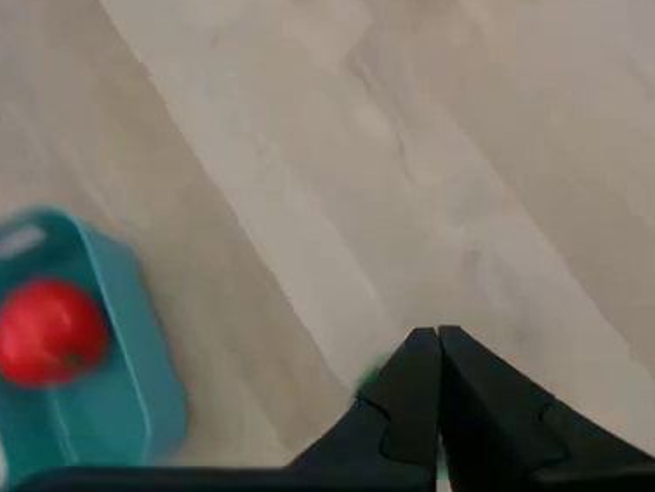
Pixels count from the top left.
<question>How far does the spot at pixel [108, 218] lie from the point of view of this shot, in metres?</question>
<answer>0.370</answer>
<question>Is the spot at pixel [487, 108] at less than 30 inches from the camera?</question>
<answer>yep</answer>
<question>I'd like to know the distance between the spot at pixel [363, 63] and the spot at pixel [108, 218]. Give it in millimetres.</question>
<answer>188</answer>
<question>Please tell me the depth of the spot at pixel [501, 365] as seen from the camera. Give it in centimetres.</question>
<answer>8.3</answer>
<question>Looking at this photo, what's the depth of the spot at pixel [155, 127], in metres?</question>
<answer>0.370</answer>
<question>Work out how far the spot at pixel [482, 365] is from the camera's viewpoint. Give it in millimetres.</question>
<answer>83</answer>
